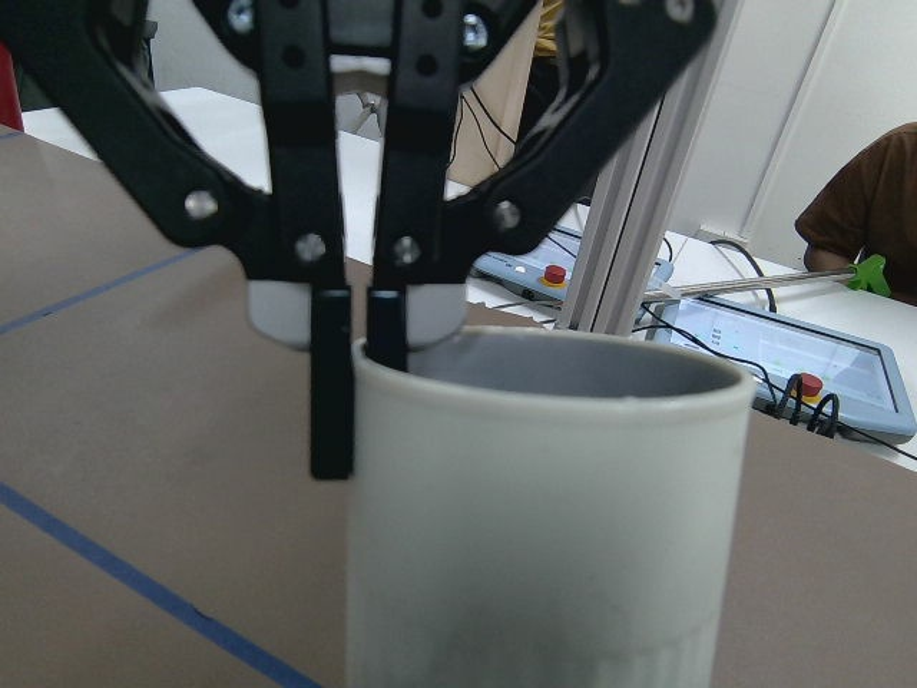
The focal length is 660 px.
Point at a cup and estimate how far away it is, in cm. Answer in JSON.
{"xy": [546, 486], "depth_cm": 10.3}
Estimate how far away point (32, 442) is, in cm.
42.4
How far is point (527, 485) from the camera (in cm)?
10.3
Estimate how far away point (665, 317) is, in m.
0.87
